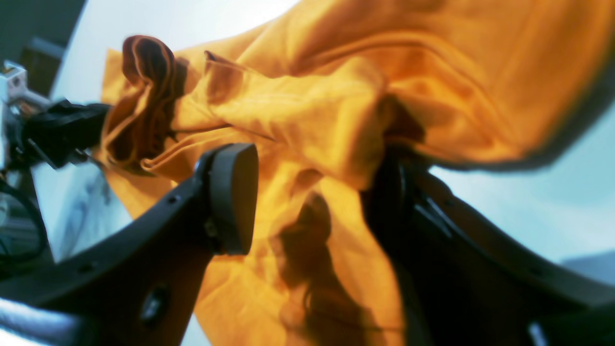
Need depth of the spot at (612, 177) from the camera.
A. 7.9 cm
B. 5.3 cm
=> A
